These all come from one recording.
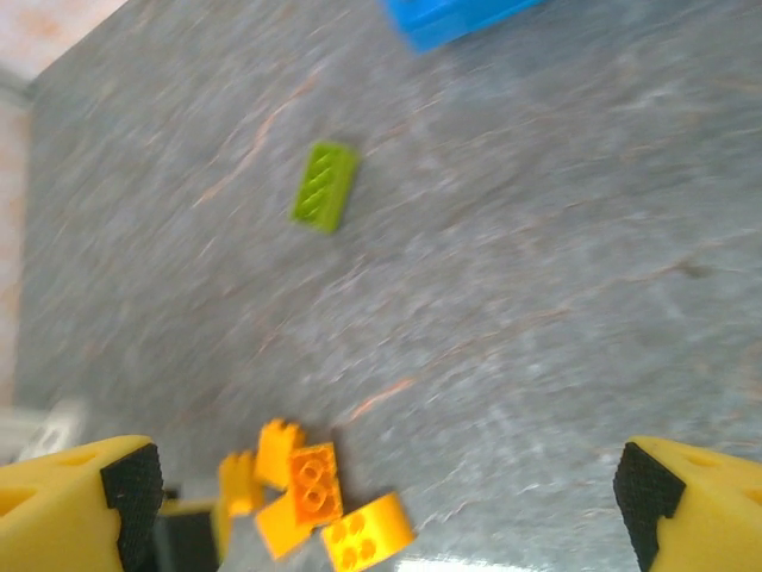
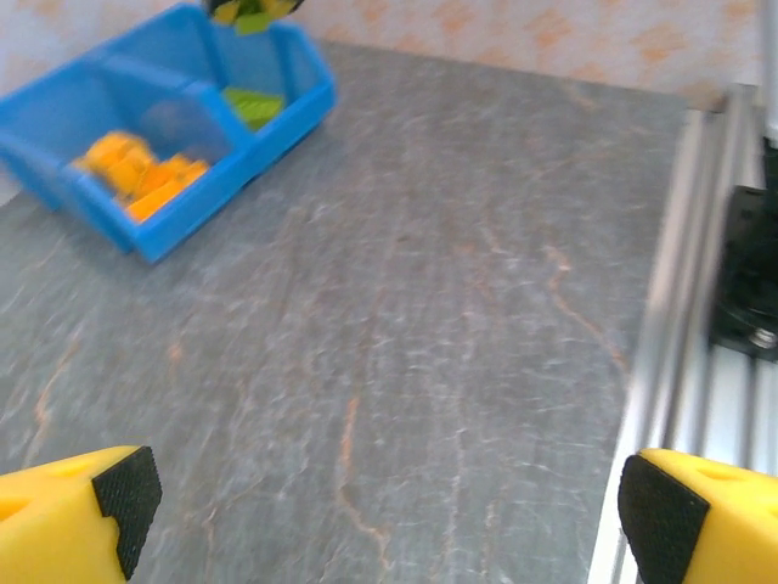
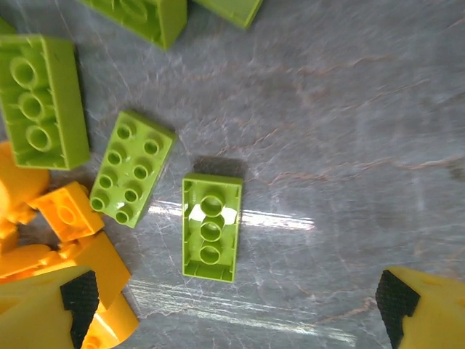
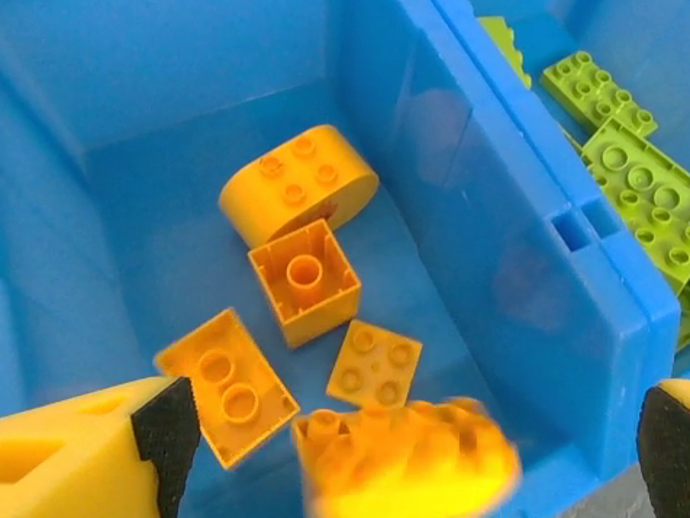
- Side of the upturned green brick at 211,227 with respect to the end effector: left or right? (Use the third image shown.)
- Left
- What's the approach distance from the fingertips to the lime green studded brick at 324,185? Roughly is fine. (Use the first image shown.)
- 28 cm
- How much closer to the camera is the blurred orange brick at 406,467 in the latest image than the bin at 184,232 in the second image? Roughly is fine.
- 32 cm
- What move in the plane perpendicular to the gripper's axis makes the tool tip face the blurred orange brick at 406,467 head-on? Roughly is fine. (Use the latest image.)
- 0 cm left; 7 cm down
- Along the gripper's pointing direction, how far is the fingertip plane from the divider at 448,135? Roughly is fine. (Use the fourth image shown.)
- 12 cm
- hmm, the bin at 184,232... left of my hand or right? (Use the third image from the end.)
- Left
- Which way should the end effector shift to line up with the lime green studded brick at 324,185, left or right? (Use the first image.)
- Left
